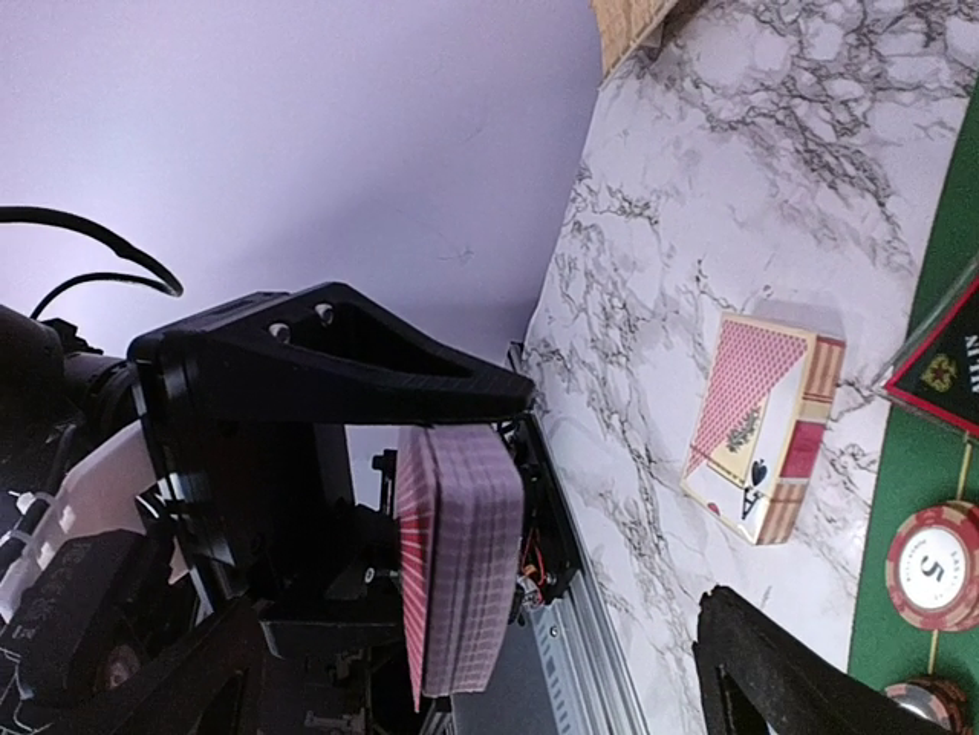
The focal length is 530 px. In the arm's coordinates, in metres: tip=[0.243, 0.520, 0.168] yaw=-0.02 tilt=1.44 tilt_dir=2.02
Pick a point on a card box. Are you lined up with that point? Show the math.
Card box: at (761, 429)
Spot straight below the gripper: (483, 631)
Gap right in the picture ≈ -0.036 m (measured parallel to the ground, though from here the point appears right of the landing spot)
Gap up in the picture ≈ 0.080 m
Picture right, in the arm's axes = (cos(yaw), sin(yaw)) = (cos(-0.02), sin(-0.02)) = (1.000, -0.020)
Picture up, in the arm's axes = (-sin(yaw), cos(yaw)) = (0.020, 1.000)
Move = gap right × picture right + gap up × picture up = -0.036 × (1.000, -0.020) + 0.080 × (0.020, 1.000) = (-0.034, 0.081) m
New position = tip + move = (0.243, 0.520) + (-0.034, 0.081) = (0.209, 0.601) m
Length of the move = √((-0.034)² + 0.081²) = 0.088 m
Lined up (within 0.02 m)? 0.088 ≥ 0.02, so no
